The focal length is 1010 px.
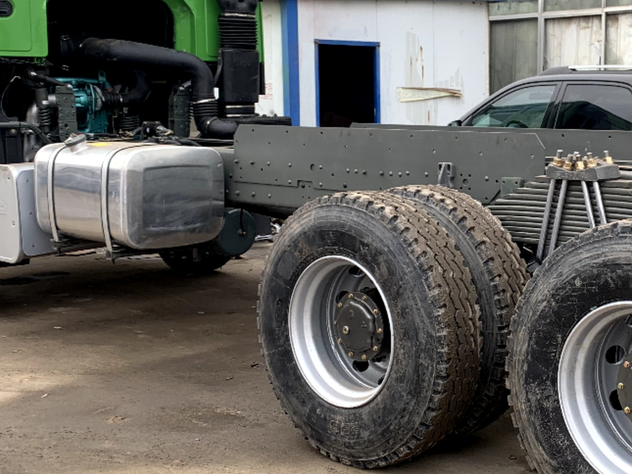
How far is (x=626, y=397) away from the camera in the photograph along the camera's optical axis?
3.14m

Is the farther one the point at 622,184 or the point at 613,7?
the point at 613,7

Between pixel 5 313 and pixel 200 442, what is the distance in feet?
10.4

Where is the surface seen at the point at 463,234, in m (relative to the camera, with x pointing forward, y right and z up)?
(3.81, 0.56, 0.01)

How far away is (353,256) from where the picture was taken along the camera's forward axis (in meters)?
3.97

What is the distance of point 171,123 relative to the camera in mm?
7362

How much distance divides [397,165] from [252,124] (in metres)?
1.67

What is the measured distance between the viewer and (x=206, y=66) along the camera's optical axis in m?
7.26

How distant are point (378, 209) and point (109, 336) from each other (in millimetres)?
3105

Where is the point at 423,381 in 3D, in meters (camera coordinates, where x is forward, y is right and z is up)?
(3.69, 0.39, -0.52)

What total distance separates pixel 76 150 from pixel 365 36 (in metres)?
7.30

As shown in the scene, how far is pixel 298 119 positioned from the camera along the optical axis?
12312 mm

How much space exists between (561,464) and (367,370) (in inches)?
44.5

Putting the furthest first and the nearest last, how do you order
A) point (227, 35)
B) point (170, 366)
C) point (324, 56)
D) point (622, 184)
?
point (324, 56), point (227, 35), point (170, 366), point (622, 184)

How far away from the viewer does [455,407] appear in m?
3.72

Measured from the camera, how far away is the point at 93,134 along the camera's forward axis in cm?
650

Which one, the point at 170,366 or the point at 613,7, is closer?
the point at 170,366

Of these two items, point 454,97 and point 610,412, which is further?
point 454,97

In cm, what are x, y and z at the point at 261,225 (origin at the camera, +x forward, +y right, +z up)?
(638, -33, 7)

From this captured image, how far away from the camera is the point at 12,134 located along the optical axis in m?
6.67

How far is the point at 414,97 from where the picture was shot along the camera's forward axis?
13.2 m

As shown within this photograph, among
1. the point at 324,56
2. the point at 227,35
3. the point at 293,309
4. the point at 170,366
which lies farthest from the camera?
the point at 324,56

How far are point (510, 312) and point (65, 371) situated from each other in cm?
288
